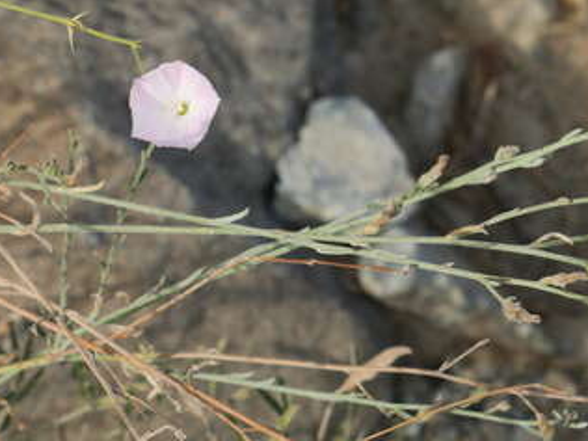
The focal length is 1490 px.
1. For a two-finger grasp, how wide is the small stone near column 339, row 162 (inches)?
~1.5 inches
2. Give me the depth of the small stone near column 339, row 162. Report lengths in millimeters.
~534 millimeters
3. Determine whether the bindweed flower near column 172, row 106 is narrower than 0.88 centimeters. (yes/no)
no
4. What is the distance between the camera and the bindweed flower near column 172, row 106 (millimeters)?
~354 millimeters
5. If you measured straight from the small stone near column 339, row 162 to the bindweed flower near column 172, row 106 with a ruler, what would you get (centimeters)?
~18.8 centimeters
